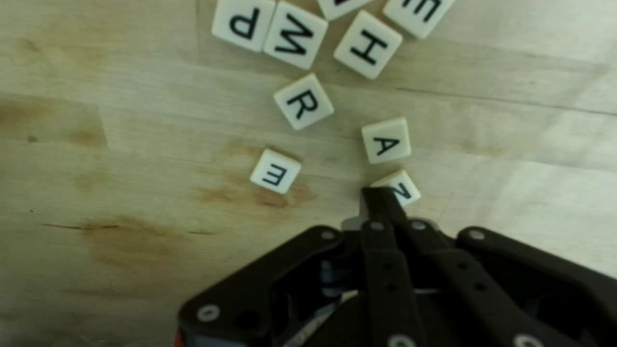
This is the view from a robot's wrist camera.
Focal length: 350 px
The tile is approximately 1.9 centimetres in width.
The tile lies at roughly 15.3 centimetres from the camera.
